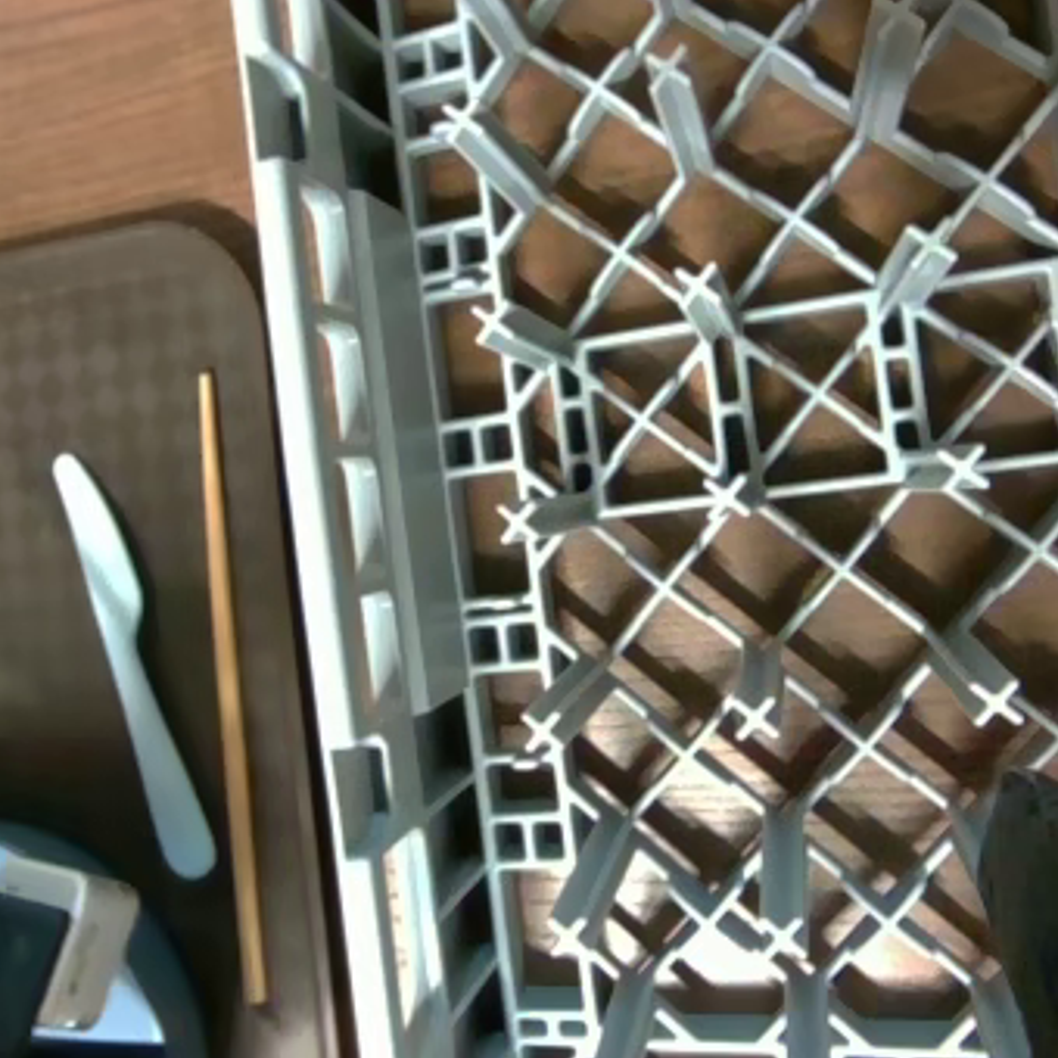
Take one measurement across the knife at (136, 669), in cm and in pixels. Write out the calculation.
Physical size ≈ 17.0 cm
Edges: (76, 457), (196, 876)
Size in the image = √((196 - 76)² + (876 - 457)²) = 436 px
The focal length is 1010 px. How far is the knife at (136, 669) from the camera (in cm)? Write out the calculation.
Depth = focal length · physical size / size in the image = 1010 · 17.0 / 436 = 39.4 cm
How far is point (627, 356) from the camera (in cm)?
33.0
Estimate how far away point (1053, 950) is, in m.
0.081
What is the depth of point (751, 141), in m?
0.320
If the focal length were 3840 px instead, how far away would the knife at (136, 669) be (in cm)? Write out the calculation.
Depth = focal length · physical size / size in the image = 3840 · 17.0 / 436 = 149.7 cm
